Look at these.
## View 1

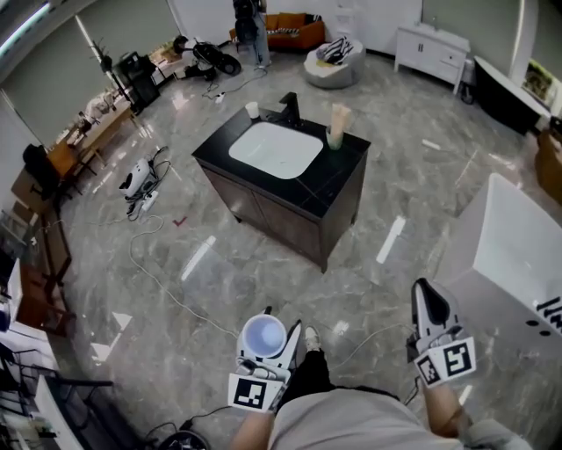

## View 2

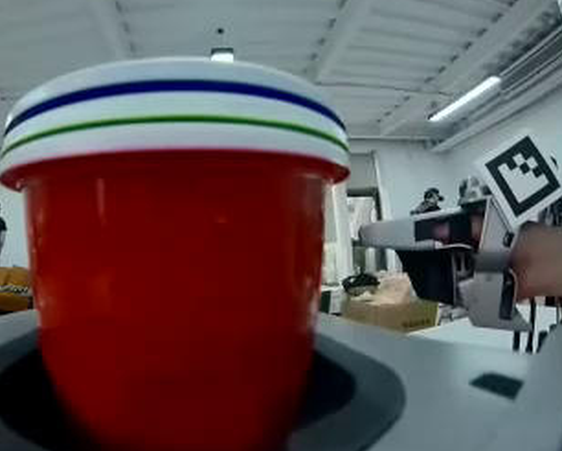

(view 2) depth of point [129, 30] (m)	1.68
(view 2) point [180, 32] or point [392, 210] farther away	point [392, 210]
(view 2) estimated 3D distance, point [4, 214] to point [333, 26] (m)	5.03
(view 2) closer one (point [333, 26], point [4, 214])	point [333, 26]
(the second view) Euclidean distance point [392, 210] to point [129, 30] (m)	4.74
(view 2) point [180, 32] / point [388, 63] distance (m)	2.33
